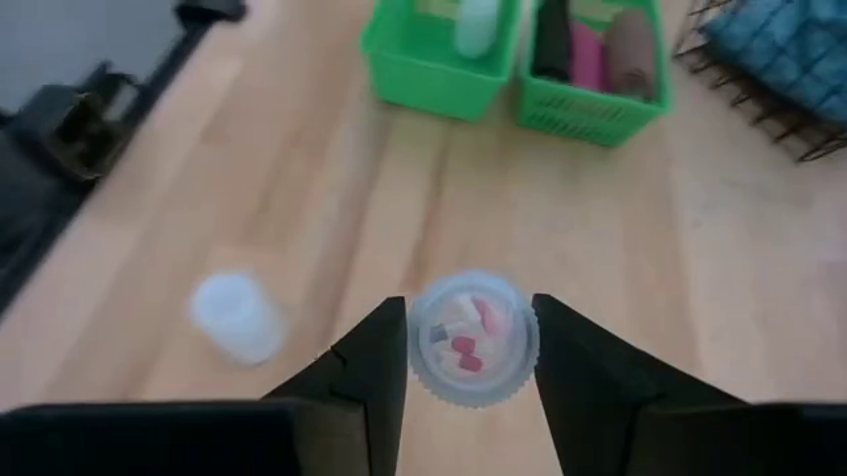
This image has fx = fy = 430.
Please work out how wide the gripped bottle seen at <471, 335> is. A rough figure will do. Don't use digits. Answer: one inch
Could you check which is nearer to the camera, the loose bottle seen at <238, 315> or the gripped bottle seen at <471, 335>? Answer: the gripped bottle
